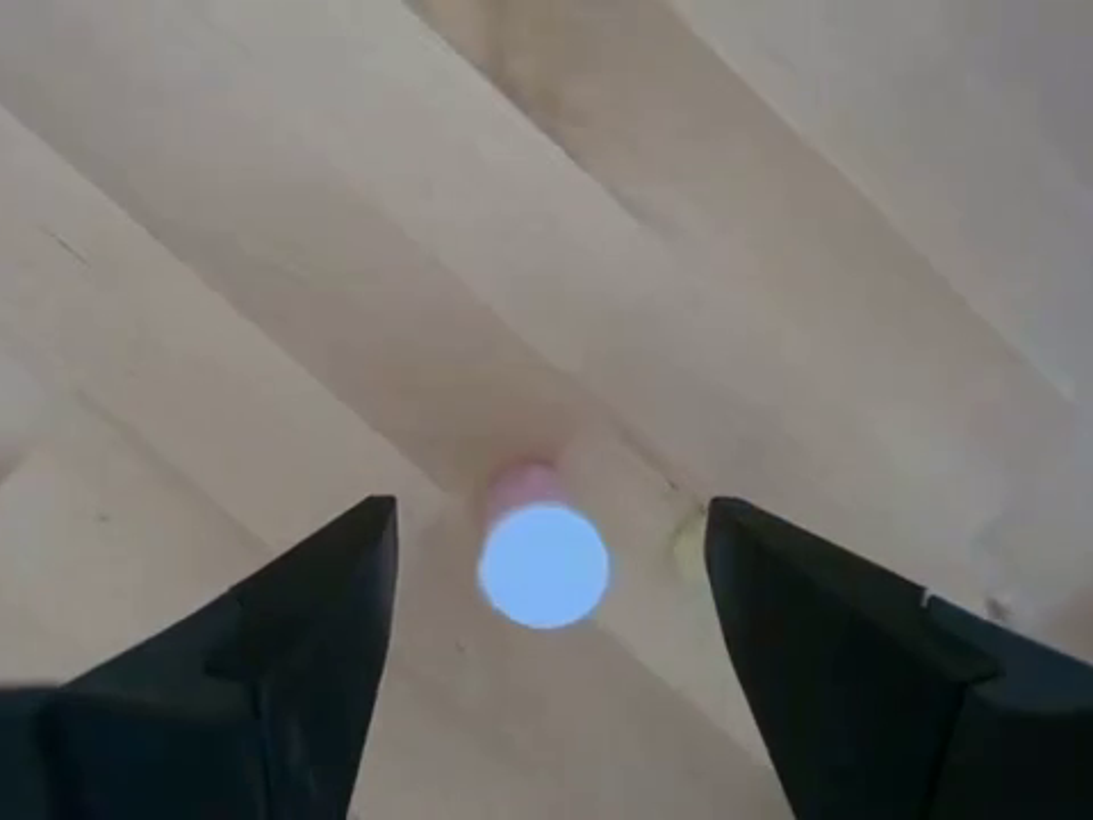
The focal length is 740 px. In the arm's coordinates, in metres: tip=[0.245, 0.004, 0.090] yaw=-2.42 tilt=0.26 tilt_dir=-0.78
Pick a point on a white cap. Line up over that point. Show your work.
White cap: pixel (543, 566)
Where the gripper would land: (533, 435)
Error right in the picture ≈ 0.000 m
Error up in the picture ≈ -0.018 m
Picture right, in the arm's axes = (cos(yaw), sin(yaw)) = (cos(-2.42), sin(-2.42)) = (-0.751, -0.661)
Picture up, in the arm's axes = (-sin(yaw), cos(yaw)) = (0.661, -0.751)
Move = error right × picture right + error up × picture up = 0.000 × (-0.751, -0.661) + (-0.018) × (0.661, -0.751) = (-0.012, 0.014) m
Goal = tip + move = (0.245, 0.004) + (-0.012, 0.014) = (0.233, 0.018) m
Distance to move = √((-0.012)² + 0.014²) = 0.018 m
Lined up to begin with (within 0.02 m)? 0.018 < 0.02, so yes
